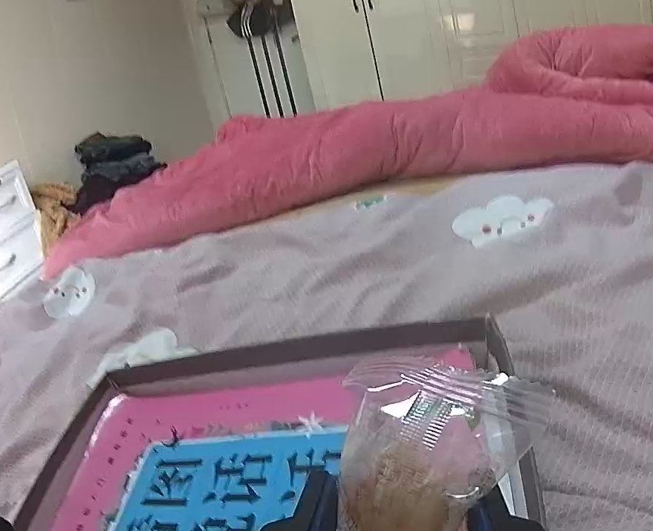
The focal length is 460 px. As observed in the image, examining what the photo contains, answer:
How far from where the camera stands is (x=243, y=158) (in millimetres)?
816

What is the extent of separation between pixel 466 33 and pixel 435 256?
92.60 inches

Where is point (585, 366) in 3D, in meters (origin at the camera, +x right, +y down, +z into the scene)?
(0.142, 0.051, 0.217)

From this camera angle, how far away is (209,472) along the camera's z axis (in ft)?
0.82

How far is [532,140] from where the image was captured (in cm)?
61.8

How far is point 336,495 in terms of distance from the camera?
0.10 metres

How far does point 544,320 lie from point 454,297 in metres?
0.07

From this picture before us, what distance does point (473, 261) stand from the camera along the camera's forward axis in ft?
1.17

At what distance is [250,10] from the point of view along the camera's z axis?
2.96m

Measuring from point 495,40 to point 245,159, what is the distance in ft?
6.74

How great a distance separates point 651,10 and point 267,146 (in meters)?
2.45

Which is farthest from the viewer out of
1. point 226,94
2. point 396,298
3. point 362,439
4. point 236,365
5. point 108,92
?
point 226,94

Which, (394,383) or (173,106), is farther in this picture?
(173,106)

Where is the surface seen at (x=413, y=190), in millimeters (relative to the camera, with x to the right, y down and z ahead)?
(126, -116, 674)

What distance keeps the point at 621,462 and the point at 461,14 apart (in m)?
2.58

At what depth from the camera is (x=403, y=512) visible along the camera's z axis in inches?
3.99

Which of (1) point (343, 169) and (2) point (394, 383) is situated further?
(1) point (343, 169)

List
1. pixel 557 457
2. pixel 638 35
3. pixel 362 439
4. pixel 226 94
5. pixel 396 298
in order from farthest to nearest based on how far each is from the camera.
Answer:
1. pixel 226 94
2. pixel 638 35
3. pixel 396 298
4. pixel 557 457
5. pixel 362 439

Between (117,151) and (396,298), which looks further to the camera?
(117,151)

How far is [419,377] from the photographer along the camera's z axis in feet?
0.41

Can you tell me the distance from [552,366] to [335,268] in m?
0.22

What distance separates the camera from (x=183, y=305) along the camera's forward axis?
1.448ft

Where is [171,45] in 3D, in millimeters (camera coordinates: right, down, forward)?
(-1166, -1645, 2951)
